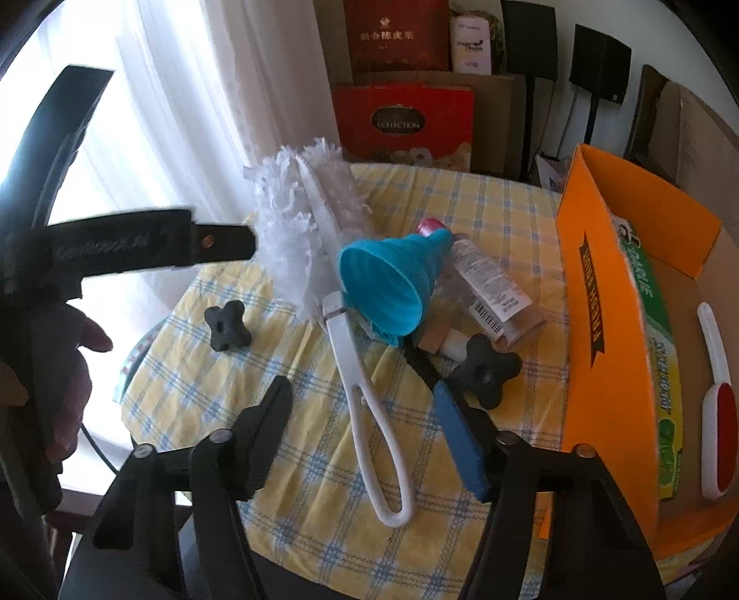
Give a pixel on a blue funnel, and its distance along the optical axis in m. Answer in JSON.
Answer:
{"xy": [388, 281], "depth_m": 0.179}

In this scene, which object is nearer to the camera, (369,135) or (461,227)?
(461,227)

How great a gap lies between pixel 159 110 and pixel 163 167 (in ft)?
0.311

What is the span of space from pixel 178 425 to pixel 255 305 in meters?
0.117

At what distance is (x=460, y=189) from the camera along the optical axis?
11.22 inches

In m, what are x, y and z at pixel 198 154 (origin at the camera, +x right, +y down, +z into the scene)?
(-0.239, -0.224, 0.324)

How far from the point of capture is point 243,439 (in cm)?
7.1

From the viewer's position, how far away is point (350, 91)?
0.473m

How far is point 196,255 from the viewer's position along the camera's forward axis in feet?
0.341

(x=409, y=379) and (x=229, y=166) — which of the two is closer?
(x=409, y=379)

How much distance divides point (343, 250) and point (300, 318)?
73 millimetres

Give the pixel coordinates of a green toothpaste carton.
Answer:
[647, 323]

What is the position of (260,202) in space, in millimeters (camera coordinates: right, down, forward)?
(-86, -89, 220)

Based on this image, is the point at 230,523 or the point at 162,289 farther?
the point at 162,289

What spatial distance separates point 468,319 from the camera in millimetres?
189

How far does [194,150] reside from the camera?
31.6 centimetres

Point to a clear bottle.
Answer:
[489,286]

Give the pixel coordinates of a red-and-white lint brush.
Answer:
(715,393)

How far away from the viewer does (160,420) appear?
172mm

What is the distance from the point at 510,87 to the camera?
0.429 meters

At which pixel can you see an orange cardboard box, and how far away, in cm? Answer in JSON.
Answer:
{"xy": [596, 323], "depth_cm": 12.0}

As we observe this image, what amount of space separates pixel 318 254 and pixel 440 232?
81mm
